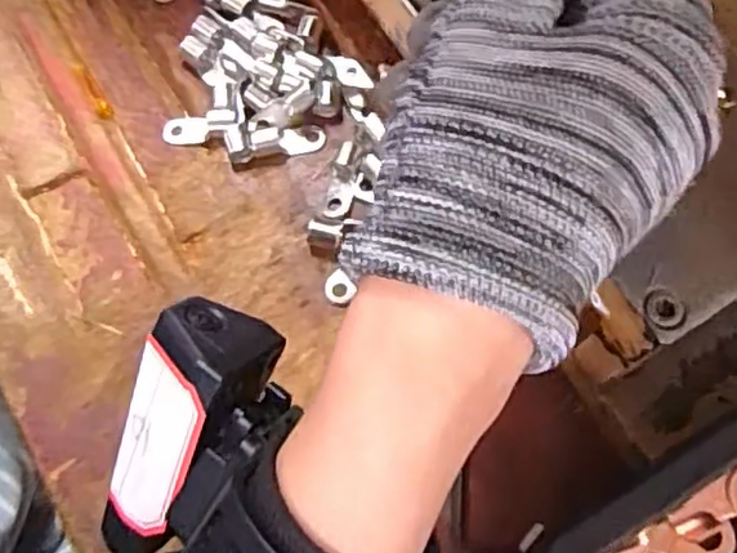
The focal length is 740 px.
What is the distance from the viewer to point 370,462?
15.7 cm

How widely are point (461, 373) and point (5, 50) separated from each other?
278 mm

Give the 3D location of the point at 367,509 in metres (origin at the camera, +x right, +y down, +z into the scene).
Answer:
(0.000, 0.045, 0.158)

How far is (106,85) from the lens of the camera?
32.2 centimetres

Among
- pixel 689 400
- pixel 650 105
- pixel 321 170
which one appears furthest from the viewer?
pixel 321 170

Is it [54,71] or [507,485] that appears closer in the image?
[507,485]

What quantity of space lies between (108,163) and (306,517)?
203mm

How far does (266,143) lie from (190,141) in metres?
0.034

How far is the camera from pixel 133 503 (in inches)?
8.34

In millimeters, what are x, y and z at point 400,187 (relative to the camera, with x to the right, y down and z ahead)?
(6, -19, 150)

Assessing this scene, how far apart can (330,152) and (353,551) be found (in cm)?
18.9

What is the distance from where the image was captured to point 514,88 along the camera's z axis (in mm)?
143

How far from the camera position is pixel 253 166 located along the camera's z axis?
31.1 cm

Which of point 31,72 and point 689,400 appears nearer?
point 689,400

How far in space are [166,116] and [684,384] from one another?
0.233m

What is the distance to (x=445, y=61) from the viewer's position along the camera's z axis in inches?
5.97

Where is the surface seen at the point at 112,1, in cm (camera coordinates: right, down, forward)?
(-12.1, -13.0, 33.7)

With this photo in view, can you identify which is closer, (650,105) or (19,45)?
(650,105)

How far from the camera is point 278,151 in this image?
0.311 meters

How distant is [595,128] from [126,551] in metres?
0.168

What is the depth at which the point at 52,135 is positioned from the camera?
314 mm

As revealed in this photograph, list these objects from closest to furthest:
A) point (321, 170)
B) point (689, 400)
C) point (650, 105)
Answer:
point (650, 105)
point (689, 400)
point (321, 170)

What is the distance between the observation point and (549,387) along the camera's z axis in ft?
0.941
